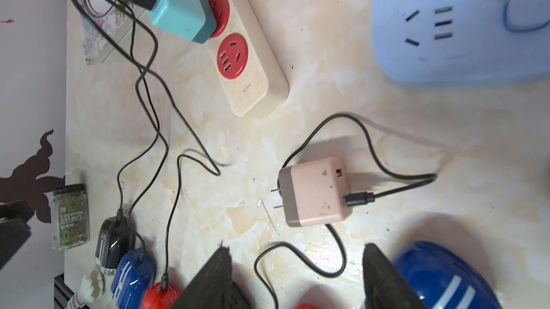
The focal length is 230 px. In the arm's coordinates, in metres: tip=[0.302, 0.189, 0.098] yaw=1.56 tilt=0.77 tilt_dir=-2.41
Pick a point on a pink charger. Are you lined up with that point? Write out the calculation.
Pink charger: pixel (314, 192)
Going straight down, the gripper lands at: (363, 211)
Gap right in the image ~ -0.025 m
Gap up in the image ~ 0.015 m
Image right, in the arm's axes = (cos(yaw), sin(yaw)) = (cos(1.56), sin(1.56)) = (0.011, 1.000)
Image up, in the arm's axes = (-sin(yaw), cos(yaw)) = (-1.000, 0.011)
Move = gap right * image right + gap up * image up = -0.025 * (0.011, 1.000) + 0.015 * (-1.000, 0.011) = (-0.015, -0.025) m
Goal = tip + move = (0.302, 0.189) + (-0.015, -0.025) = (0.287, 0.164) m
Length of the move = sqrt((-0.015)**2 + (-0.025)**2) = 0.029 m
Lined up (within 0.02 m)? 0.029 >= 0.02, so no
